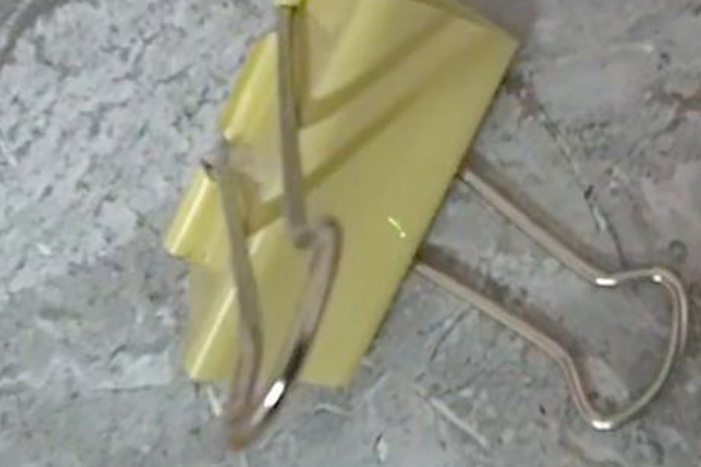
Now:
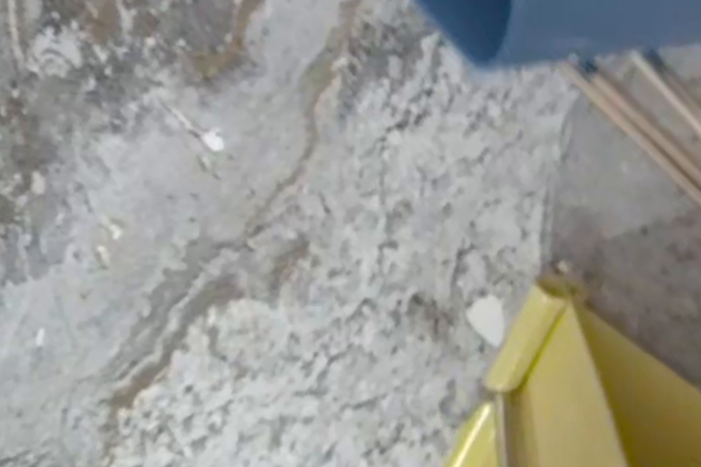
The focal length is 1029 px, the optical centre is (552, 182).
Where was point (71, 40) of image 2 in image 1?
out of view
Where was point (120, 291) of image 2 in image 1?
out of view
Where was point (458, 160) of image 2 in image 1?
out of view
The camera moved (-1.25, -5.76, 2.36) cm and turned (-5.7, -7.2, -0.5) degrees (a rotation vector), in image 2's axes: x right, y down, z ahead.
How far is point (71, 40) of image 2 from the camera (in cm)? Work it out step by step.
In image 1: out of view, so can't triangulate
Depth by eye ≈ 15.1 cm
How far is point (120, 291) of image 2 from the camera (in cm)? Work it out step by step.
In image 1: out of view, so can't triangulate
Depth by eye ≈ 15.3 cm
